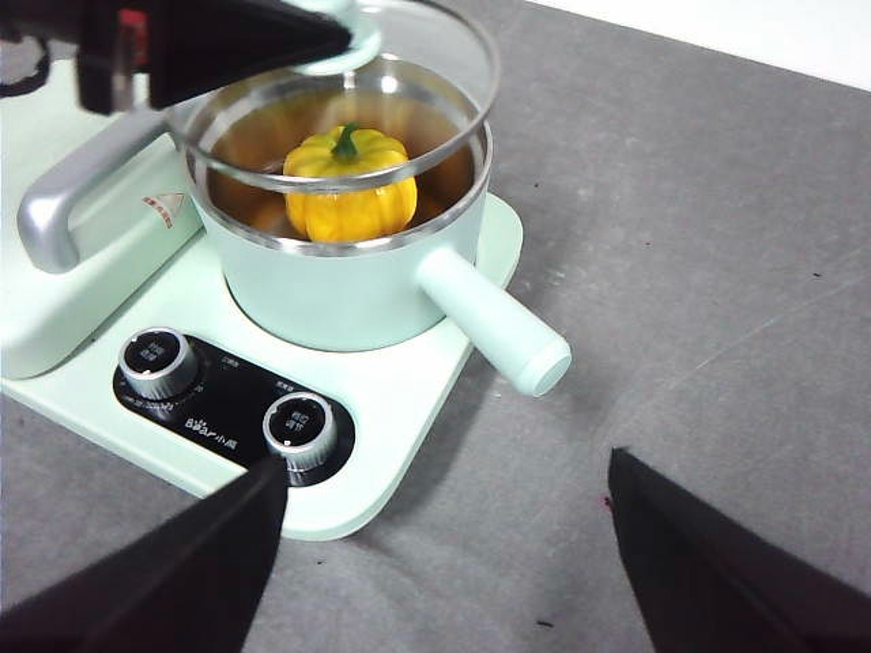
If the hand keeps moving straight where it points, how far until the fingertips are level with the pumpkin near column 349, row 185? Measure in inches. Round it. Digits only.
7
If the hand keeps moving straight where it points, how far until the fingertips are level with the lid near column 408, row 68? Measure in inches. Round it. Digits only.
11
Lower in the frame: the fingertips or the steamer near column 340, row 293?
the fingertips
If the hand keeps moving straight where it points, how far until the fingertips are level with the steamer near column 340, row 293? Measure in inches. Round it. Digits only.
7
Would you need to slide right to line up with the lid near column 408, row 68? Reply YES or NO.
NO
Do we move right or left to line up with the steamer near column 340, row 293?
left
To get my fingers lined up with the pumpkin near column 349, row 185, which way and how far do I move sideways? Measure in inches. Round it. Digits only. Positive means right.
-2
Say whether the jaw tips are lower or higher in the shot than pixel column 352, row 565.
higher
